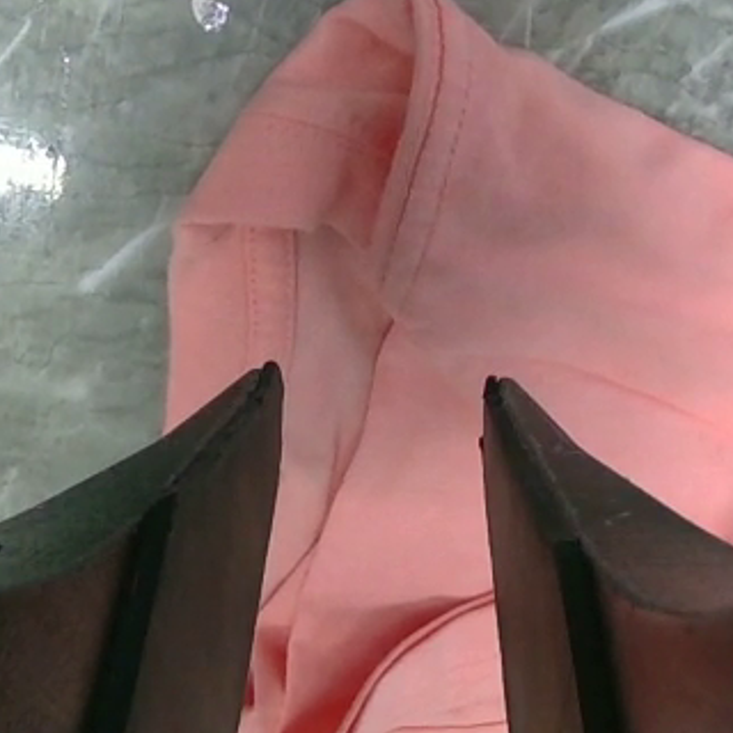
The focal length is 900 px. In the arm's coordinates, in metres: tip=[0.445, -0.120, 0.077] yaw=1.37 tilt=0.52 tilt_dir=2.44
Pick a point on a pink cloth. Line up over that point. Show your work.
Pink cloth: at (427, 214)
Going straight down, the gripper lands at: (323, 261)
Offset right in the image ≈ 0.021 m
Offset up in the image ≈ 0.013 m
Image right, in the arm's axes = (cos(yaw), sin(yaw)) = (cos(1.37), sin(1.37)) = (0.199, 0.980)
Image up, in the arm's axes = (-sin(yaw), cos(yaw)) = (-0.980, 0.199)
Move = offset right × image right + offset up × image up = 0.021 × (0.199, 0.980) + 0.013 × (-0.980, 0.199) = (-0.009, 0.023) m
Target = tip + move = (0.445, -0.120) + (-0.009, 0.023) = (0.436, -0.097) m
Distance to move = √((-0.009)² + 0.023²) = 0.025 m
Already lined up (within 0.02 m)? 0.025 ≥ 0.02, so no
